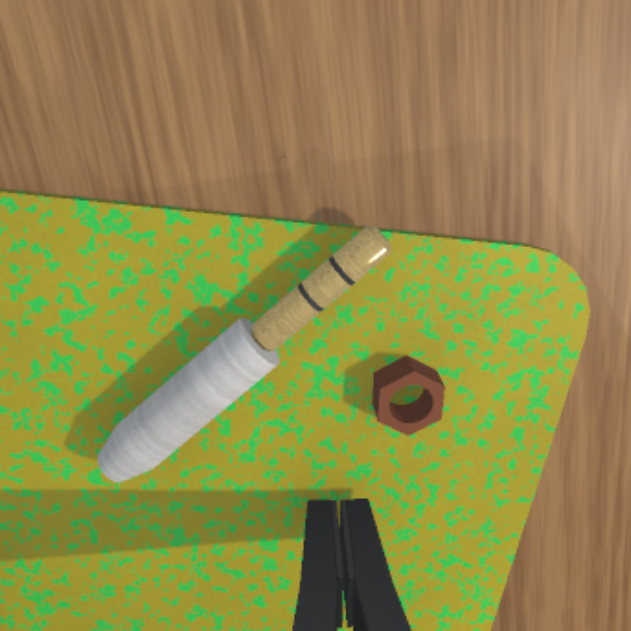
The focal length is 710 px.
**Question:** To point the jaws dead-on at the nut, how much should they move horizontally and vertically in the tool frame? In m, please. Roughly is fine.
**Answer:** right 0.01 metres; up 0.03 metres

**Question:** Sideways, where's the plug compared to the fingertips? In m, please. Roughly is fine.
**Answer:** left 0.02 metres

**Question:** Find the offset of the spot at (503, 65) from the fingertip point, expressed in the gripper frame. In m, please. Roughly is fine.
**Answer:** right 0.03 metres; up 0.09 metres; forward 0.01 metres

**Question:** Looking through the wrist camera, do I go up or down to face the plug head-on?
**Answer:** up

